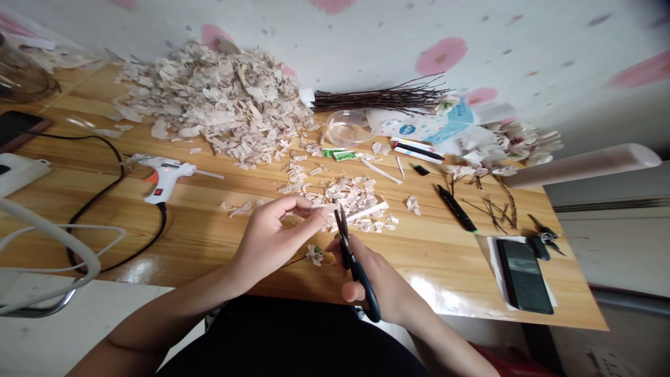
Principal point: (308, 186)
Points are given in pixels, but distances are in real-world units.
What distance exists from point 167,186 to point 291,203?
0.262 m

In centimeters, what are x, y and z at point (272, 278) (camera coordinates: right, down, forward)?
(-5.9, 20.0, 26.9)

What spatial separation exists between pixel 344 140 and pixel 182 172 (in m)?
0.344

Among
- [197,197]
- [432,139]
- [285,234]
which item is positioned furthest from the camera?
[432,139]

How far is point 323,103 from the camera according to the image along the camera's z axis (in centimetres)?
42.2

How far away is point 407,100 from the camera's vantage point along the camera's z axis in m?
0.356

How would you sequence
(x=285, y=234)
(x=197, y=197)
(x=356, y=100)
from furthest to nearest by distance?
(x=356, y=100)
(x=197, y=197)
(x=285, y=234)

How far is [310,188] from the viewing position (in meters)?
0.345

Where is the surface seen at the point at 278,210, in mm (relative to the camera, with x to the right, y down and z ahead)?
(-29, 33, 161)

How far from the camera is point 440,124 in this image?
0.366 meters

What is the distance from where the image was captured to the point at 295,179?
1.145ft

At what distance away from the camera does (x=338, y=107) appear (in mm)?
408

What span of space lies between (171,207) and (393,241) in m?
0.432

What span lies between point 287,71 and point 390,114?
0.273 metres

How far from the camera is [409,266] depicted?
31.3cm

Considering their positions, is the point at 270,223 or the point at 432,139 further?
the point at 432,139

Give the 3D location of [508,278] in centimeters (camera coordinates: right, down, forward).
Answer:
(40.1, 24.8, 33.3)

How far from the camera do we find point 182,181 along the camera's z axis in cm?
31.9

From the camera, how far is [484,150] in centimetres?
42.3

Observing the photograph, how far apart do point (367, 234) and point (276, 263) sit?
0.233m

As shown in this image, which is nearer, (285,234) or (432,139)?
(285,234)

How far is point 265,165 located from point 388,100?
32.8cm

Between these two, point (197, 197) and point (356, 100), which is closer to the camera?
point (197, 197)
